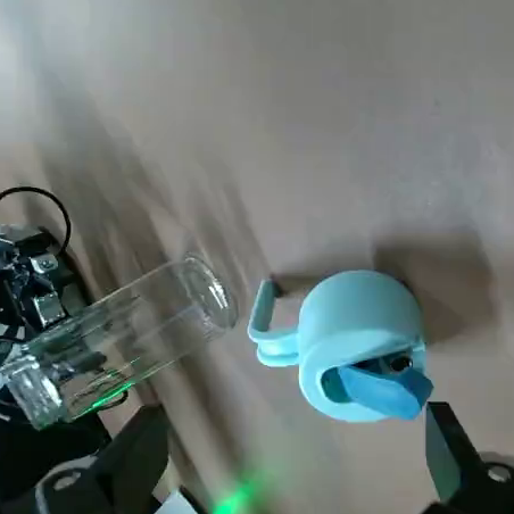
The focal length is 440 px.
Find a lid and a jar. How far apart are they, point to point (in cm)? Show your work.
Lid: at (358, 346), depth ≈ 19.1 cm
Jar: at (129, 331), depth ≈ 32.8 cm
Offset in the image plane ≈ 16.2 cm
Depth offset = 32.8 - 19.1 = 13.7 cm
Straight-line distance = √(offset in the image plane² + depth offset²) = √(16.2² + 13.7²) = 21.2 cm
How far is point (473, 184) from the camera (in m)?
0.183
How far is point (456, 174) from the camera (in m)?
0.186
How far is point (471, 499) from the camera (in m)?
0.089
